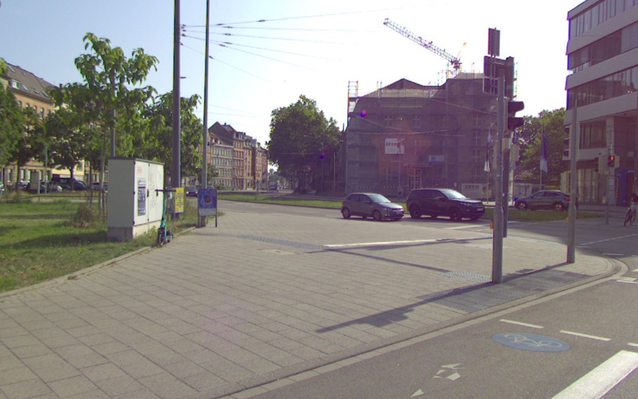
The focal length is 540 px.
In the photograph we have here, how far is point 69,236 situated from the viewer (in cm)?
1177

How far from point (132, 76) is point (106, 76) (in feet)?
4.19

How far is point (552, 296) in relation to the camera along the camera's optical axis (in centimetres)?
862

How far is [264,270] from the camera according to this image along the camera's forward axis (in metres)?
9.07

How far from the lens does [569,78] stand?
60.3m

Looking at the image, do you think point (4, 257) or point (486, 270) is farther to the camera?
point (486, 270)

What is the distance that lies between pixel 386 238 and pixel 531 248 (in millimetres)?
3845

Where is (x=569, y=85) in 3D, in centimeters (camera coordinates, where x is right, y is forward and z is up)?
(2667, 6027, 1177)

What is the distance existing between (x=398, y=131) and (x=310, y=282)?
211 feet

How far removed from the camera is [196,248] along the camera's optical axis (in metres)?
11.2

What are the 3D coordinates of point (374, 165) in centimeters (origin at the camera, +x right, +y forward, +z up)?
(706, 7099, 423)

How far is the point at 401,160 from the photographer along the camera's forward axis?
69468mm

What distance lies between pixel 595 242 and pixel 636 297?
32.5ft

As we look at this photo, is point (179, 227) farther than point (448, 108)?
No

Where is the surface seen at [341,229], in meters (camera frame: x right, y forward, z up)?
(0.72, 18.14, -0.99)

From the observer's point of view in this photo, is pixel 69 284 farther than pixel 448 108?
No

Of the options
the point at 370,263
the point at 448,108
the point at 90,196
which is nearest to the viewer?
the point at 370,263

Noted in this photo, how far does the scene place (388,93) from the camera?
7136cm

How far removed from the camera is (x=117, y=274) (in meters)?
7.74

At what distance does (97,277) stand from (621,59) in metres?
54.8

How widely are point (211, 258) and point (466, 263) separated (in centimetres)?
523

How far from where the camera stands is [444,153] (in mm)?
69293

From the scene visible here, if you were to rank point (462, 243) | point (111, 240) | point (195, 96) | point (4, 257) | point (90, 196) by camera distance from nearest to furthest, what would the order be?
point (4, 257)
point (111, 240)
point (462, 243)
point (90, 196)
point (195, 96)
